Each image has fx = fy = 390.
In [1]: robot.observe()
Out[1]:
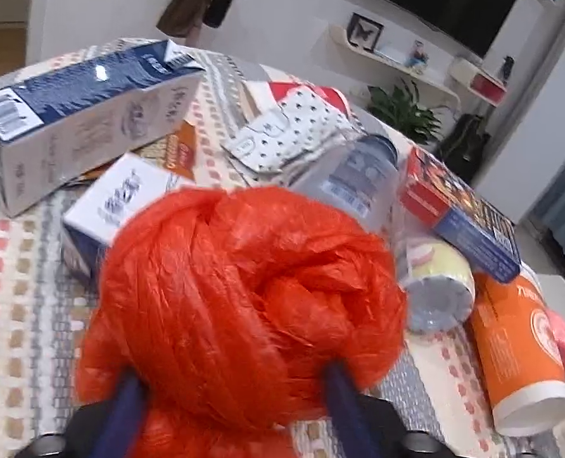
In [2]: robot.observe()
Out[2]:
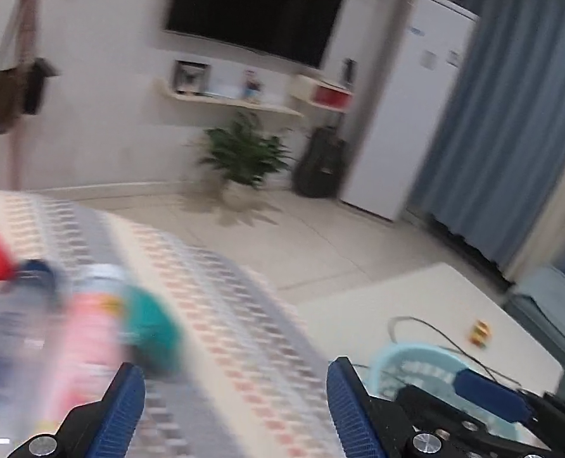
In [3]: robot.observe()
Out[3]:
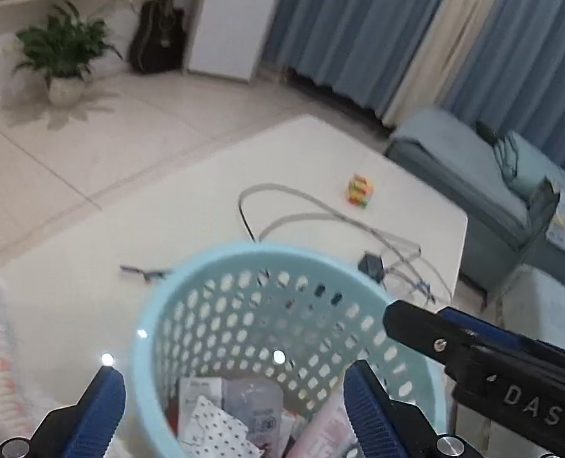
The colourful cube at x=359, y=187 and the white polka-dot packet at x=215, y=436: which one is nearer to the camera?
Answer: Pretty sure it's the white polka-dot packet.
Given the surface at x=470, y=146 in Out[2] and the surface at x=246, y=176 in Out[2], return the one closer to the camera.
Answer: That's the surface at x=246, y=176 in Out[2].
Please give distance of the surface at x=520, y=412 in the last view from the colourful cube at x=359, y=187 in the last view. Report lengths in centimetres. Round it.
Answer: They're about 94 centimeters apart.
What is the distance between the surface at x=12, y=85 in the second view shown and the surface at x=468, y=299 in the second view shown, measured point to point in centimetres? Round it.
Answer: It's about 183 centimeters.
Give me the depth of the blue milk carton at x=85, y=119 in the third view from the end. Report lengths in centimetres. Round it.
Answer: Looks like 17 centimeters.
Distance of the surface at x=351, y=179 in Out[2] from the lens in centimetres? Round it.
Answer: That's 278 centimeters.
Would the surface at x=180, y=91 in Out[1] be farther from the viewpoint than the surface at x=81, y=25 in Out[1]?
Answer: no
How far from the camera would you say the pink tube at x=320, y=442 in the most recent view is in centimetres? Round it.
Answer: 33 centimeters, roughly.
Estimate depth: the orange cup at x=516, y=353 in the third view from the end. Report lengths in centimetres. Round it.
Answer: About 19 centimeters from the camera.
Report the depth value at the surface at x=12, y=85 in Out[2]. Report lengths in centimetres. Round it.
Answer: Roughly 107 centimeters.
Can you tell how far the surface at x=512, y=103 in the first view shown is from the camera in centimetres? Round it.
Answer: 244 centimeters, roughly.
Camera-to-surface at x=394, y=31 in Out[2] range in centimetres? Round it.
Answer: The depth is 260 centimeters.
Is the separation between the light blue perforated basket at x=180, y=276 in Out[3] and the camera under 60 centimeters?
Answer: yes
